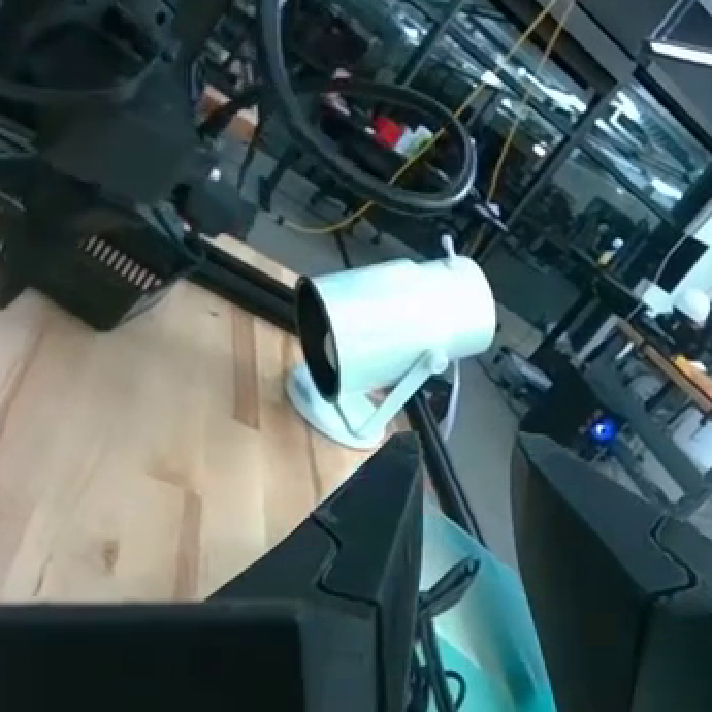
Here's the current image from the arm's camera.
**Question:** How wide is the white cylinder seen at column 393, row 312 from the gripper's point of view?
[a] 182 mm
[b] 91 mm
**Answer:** b

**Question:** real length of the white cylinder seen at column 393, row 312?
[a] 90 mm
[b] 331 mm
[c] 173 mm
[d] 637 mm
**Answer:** c

